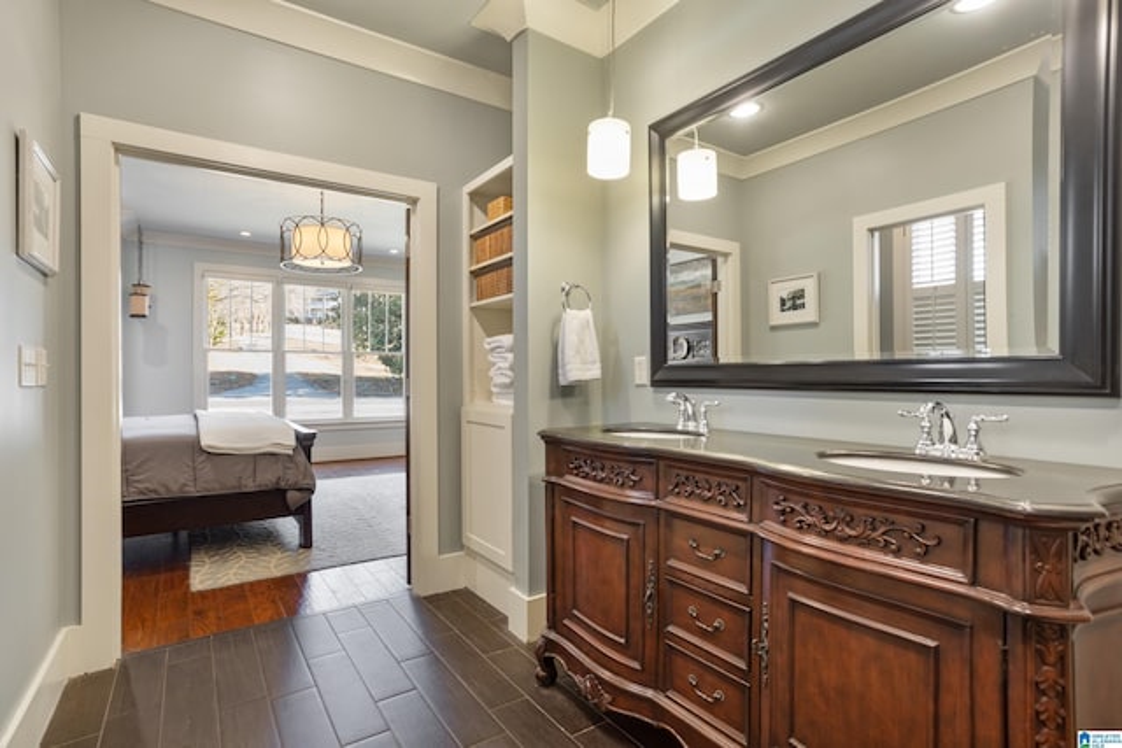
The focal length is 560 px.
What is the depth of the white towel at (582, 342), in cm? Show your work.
Edge pixels: (576, 309), (580, 382)
Physical size ≈ 31.5 cm
Size in the image = √((580 - 576)² + (382 - 309)²) = 73 px
Depth = focal length × physical size / size in the image = 560 × 31.5 / 73 = 241.6 cm
